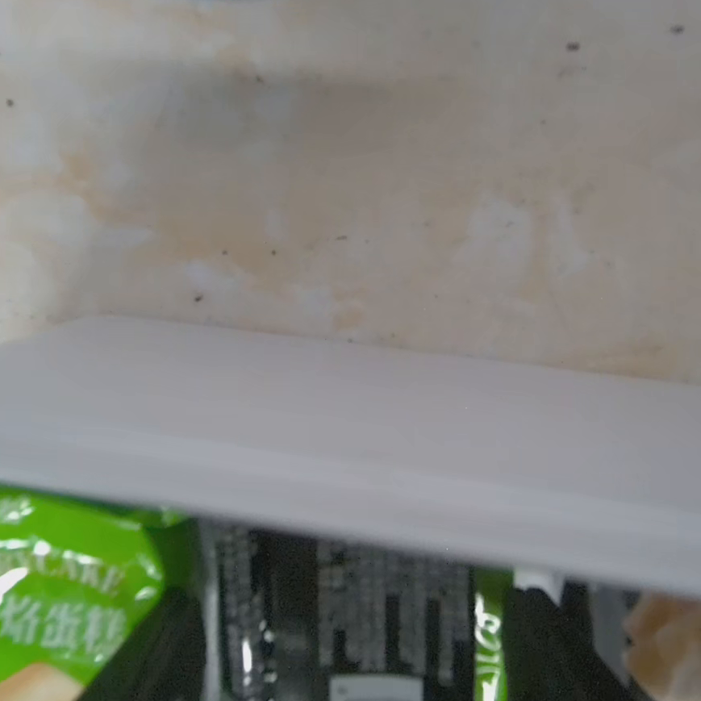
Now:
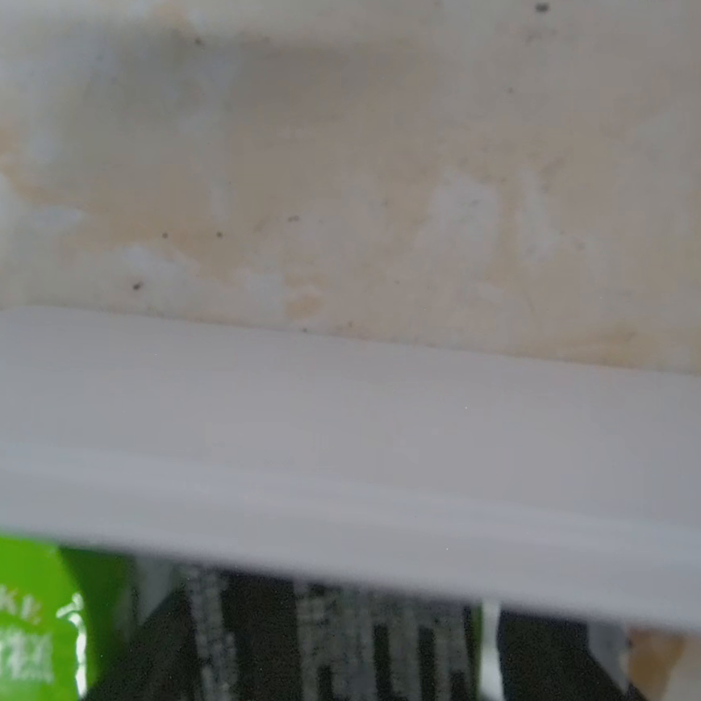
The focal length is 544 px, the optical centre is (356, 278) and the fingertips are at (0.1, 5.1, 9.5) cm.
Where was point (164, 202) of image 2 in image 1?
[224, 223]
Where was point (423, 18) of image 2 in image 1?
[463, 58]
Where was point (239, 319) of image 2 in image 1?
[290, 329]
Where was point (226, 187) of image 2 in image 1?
[280, 209]
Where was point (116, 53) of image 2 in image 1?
[185, 90]
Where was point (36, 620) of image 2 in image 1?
[113, 594]
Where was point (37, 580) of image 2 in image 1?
[118, 558]
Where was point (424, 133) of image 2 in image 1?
[463, 160]
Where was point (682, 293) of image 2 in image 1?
out of view
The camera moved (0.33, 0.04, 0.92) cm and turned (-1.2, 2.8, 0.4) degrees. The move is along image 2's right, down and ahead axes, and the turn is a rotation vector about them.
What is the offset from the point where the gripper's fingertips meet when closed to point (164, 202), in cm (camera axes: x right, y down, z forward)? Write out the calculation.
Match in image 1: (224, 223)
Lens distortion: small
With the camera's turn undone = (224, 223) rotated by (1.2, -2.8, -0.4) degrees = (195, 212)
Disparity in x = 195 - 164 = 31 px
Pixels from centre = 195 - 356 = -161 px
Depth = (focal length * move right - pixels from centre * move ahead) / disparity = (544 * 0.33 - (-161) * 0.92) / 31 = (179.52 - (-148.12)) / 31 = 327.64 / 31 = 10.6 cm
Right of the camera = (x - centre x) * depth / focal length = (164 - 356) * 10.6 / 544 = -3.7 cm
Down from the camera = (y - centre y) * depth / focal length = (202 - 278) * 10.6 / 544 = -1.5 cm
From the fingertips = (right, down, depth) - fingertips = (-3.7, -1.5, 10.6) - (0.1, 5.1, 9.5) = (-3.8, -6.6, 1.1) cm
Would the fingertips close on that exact spot? no
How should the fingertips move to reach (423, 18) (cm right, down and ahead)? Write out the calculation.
Match in image 1: (463, 58)
Lens distortion: small
With the camera's turn undone = (463, 58) rotated by (1.2, -2.8, -0.4) degrees = (435, 46)
Disparity in y = 46 - 18 = 28 px
Pixels from centre = 46 - 278 = -232 px
Depth = (focal length * move down - pixels from centre * move ahead) / disparity = (544 * 0.04 - (-232) * 0.92) / 28 = (21.76 - (-213.44)) / 28 = 235.2 / 28 = 8.4 cm
Right of the camera ≈ 1.0 cm
Down from the camera ≈ -3.7 cm
From the fingertips = (right, down, depth) - fingertips = (1.0, -3.7, 8.4) - (0.1, 5.1, 9.5) = (0.9, -8.8, -1.1) cm
Would the fingertips close on that exact spot? no
